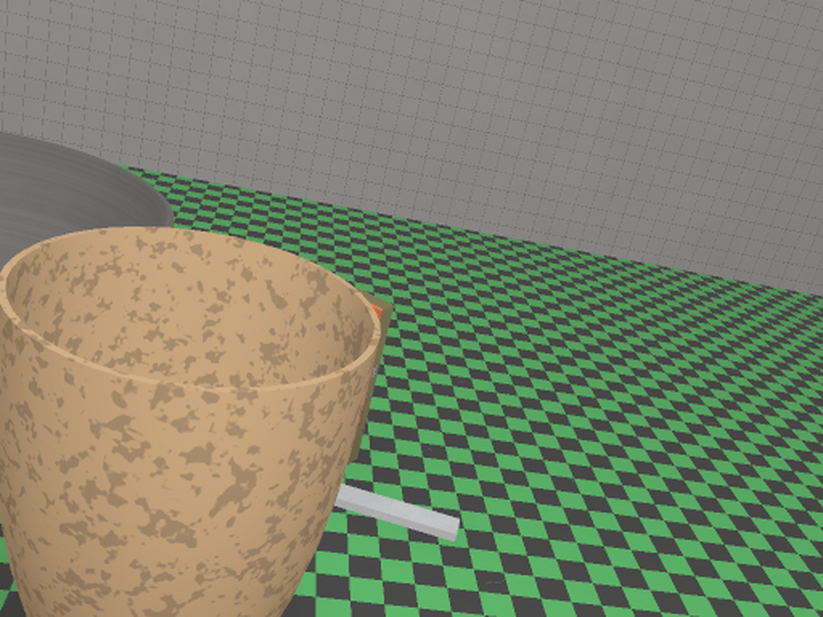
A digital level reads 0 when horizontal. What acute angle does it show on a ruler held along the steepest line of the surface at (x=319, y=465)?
89°

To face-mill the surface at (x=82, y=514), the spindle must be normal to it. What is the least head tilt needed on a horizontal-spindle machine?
4°

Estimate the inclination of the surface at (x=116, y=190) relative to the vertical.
7°

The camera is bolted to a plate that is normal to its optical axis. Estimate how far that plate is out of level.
67°

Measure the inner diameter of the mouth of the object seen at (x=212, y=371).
93 mm

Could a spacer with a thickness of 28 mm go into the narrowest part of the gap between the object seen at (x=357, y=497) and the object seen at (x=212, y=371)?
Yep

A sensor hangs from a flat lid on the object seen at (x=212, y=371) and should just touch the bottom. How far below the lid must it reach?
109 mm

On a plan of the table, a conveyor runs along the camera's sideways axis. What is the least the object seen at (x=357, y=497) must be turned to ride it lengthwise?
10°

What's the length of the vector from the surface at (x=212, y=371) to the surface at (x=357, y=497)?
96 mm

